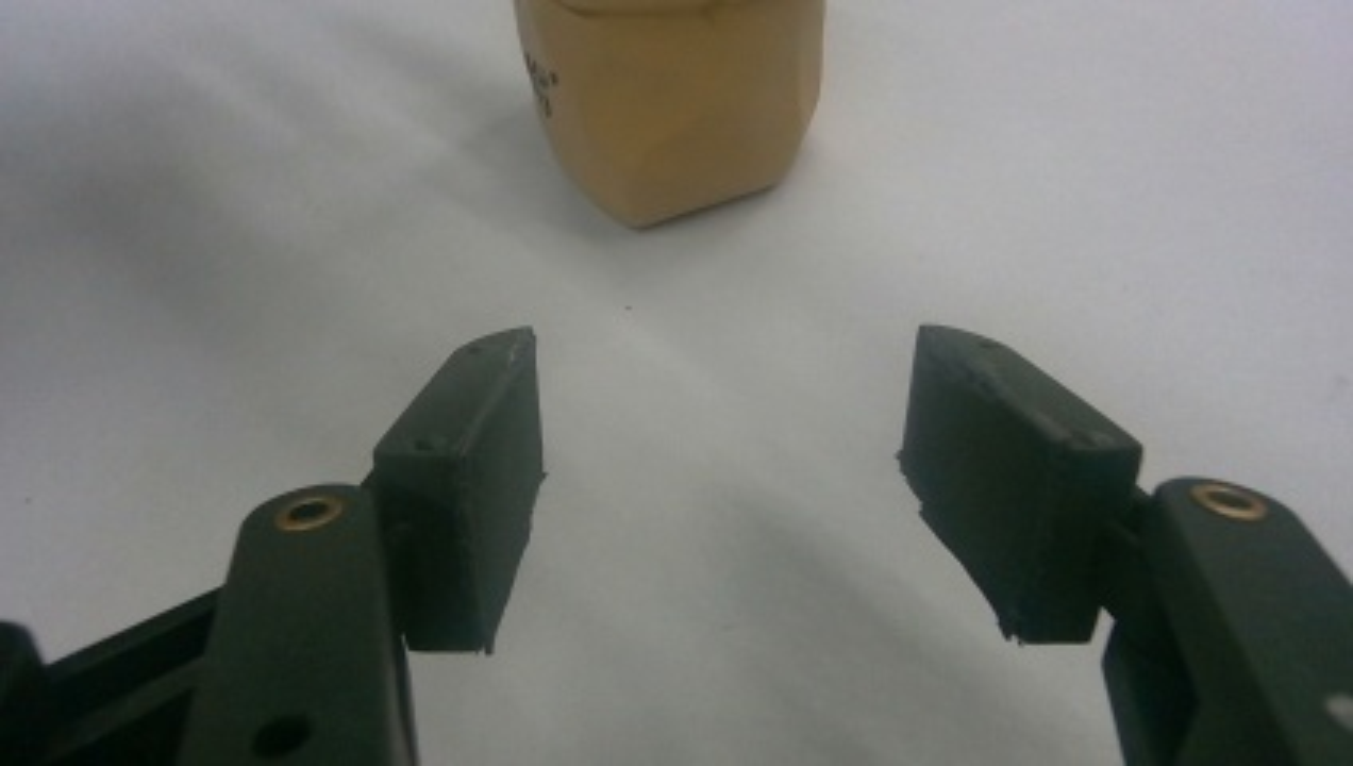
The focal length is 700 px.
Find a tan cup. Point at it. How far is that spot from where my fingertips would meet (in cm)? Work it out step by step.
Where the fingertips would meet: pixel (730, 423), depth ≈ 11.2 cm
Tan cup: pixel (674, 81), depth ≈ 14.4 cm
Forward = object depth - fingertip depth = 14.4 - 11.2 = 3.2 cm
Right of the fingertips ≈ -0.9 cm
Down from the fingertips ≈ -6.9 cm
Distance = √(forward² + right² + down²) = √(3.2² + (-0.9)² + (-6.9)²) = 7.7 cm
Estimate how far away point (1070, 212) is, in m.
0.178
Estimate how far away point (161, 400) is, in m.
0.160
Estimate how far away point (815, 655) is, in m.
0.123
